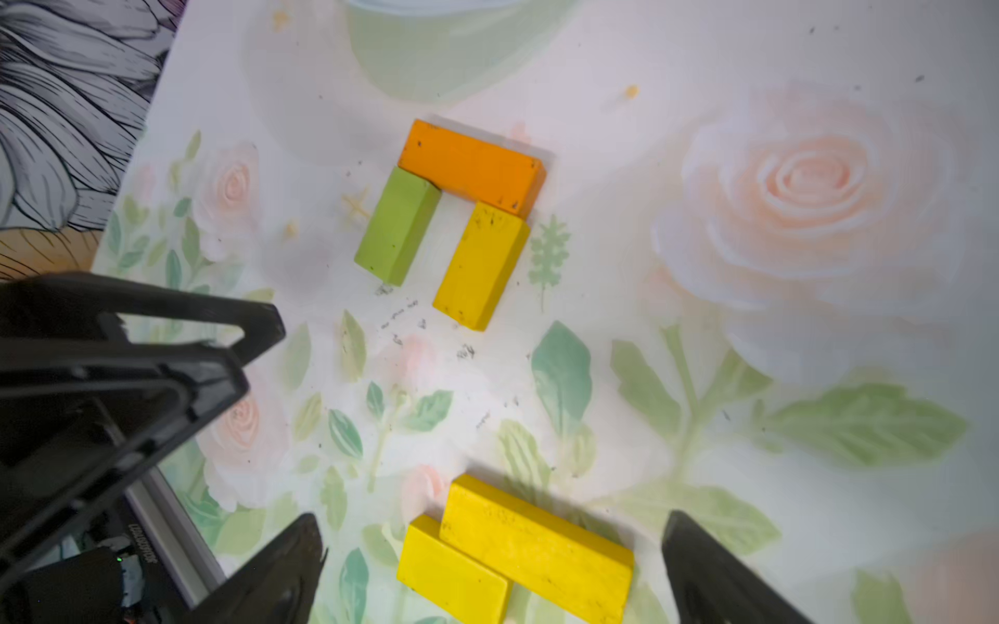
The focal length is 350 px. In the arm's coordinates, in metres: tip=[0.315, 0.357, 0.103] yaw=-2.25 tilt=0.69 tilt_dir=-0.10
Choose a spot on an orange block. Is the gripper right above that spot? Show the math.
Orange block: pixel (470, 167)
Spot straight below the gripper: (565, 448)
Error right in the picture: about -0.048 m
Error up in the picture: about 0.141 m
Picture right, in the arm's axes = (cos(yaw), sin(yaw)) = (cos(-2.25), sin(-2.25)) = (-0.628, -0.778)
Picture up, in the arm's axes = (-sin(yaw), cos(yaw)) = (0.778, -0.628)
Move = error right * picture right + error up * picture up = -0.048 * (-0.628, -0.778) + 0.141 * (0.778, -0.628) = (0.140, -0.051) m
New position = tip + move = (0.315, 0.357) + (0.140, -0.051) = (0.455, 0.306) m
Length of the move = sqrt(0.140^2 + (-0.051)^2) = 0.149 m
Lined up (within 0.02 m)? 0.149 >= 0.02, so no
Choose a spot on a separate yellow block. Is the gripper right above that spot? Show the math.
Separate yellow block: pixel (494, 237)
Spot straight below the gripper: (565, 448)
Error right in the picture: about -0.034 m
Error up in the picture: about 0.102 m
Picture right, in the arm's axes = (cos(yaw), sin(yaw)) = (cos(-2.25), sin(-2.25)) = (-0.628, -0.778)
Picture up, in the arm's axes = (-sin(yaw), cos(yaw)) = (0.778, -0.628)
Move = error right * picture right + error up * picture up = -0.034 * (-0.628, -0.778) + 0.102 * (0.778, -0.628) = (0.101, -0.038) m
New position = tip + move = (0.315, 0.357) + (0.101, -0.038) = (0.416, 0.319) m
Length of the move = sqrt(0.101^2 + (-0.038)^2) = 0.108 m
Lined up (within 0.02 m)? 0.108 >= 0.02, so no
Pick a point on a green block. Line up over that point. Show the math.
Green block: pixel (397, 228)
Spot straight below the gripper: (565, 448)
Error right in the picture: about -0.097 m
Error up in the picture: about 0.114 m
Picture right, in the arm's axes = (cos(yaw), sin(yaw)) = (cos(-2.25), sin(-2.25)) = (-0.628, -0.778)
Picture up, in the arm's axes = (-sin(yaw), cos(yaw)) = (0.778, -0.628)
Move = error right * picture right + error up * picture up = -0.097 * (-0.628, -0.778) + 0.114 * (0.778, -0.628) = (0.150, 0.004) m
New position = tip + move = (0.315, 0.357) + (0.150, 0.004) = (0.465, 0.361) m
Length of the move = sqrt(0.150^2 + 0.004^2) = 0.150 m
Lined up to begin with (within 0.02 m)? 0.150 >= 0.02, so no
